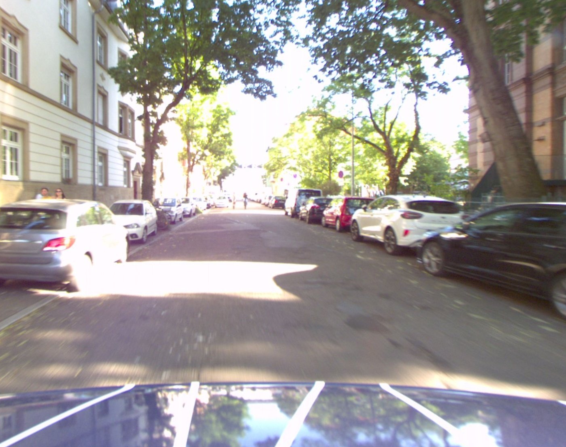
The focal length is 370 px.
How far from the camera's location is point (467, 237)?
6.97 m

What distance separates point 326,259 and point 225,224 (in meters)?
9.42

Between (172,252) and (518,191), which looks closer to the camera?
(172,252)

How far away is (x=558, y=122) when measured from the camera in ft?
61.2

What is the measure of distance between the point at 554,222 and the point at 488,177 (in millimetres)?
16684

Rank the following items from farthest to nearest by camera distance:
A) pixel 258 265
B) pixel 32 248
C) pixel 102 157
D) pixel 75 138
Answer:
pixel 102 157, pixel 75 138, pixel 258 265, pixel 32 248

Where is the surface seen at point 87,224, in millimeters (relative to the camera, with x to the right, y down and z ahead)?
(-3612, 36, 6151)

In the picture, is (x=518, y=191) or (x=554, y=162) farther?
(x=554, y=162)

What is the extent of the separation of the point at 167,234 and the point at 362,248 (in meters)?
8.08

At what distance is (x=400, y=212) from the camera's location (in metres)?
9.59

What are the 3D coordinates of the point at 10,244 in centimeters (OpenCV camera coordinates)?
(-418, 35, 489)

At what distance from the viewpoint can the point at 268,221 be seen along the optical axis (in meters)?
20.4

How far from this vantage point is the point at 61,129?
12.7 metres

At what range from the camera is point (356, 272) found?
27.1ft

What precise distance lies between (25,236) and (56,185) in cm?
906

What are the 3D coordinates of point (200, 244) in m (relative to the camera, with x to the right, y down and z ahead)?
(-2.74, 0.68, 11.56)

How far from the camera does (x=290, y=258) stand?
935 centimetres

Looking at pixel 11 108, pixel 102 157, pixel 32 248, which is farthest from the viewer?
pixel 102 157

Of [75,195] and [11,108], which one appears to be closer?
[11,108]

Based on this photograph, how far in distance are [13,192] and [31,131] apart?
2365 mm

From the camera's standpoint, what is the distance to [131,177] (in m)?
22.4

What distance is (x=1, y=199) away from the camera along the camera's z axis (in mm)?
9083

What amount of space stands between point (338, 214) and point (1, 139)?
12.5 meters
